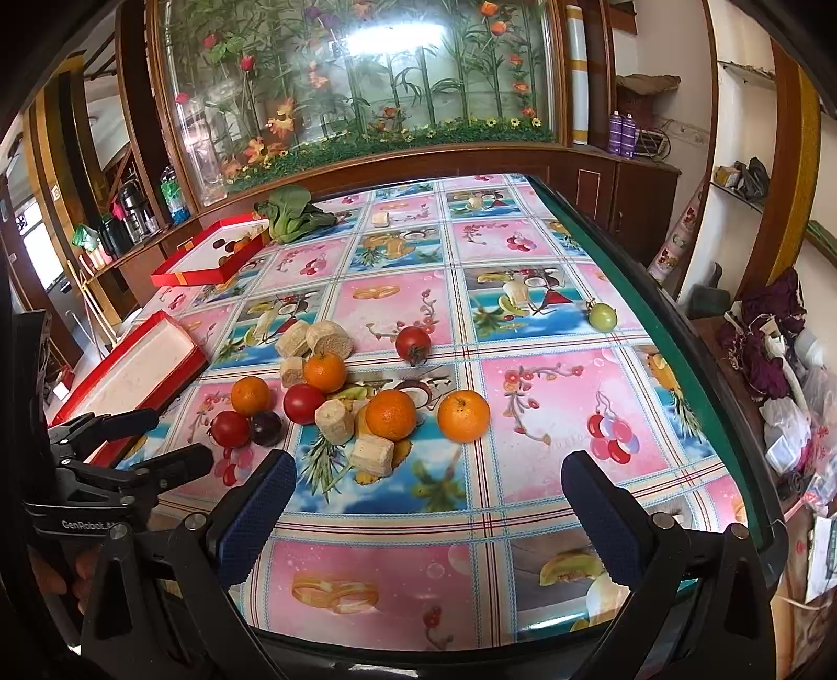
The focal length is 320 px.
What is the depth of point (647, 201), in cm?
112.1
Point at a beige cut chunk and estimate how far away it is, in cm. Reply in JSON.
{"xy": [370, 456], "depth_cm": 18.8}
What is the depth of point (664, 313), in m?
0.271
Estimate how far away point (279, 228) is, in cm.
48.8
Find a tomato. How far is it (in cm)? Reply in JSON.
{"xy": [303, 400], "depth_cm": 22.5}
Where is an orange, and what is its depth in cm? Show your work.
Pixel: (463, 414)
Opposite edges: (437, 416), (489, 416)
Size in the image = 489 - 437 = 52 px
Actual size ≈ 3.4 cm
Distance = focal length × actual size / size in the image = 320 × 3.4 / 52 = 20.9 cm
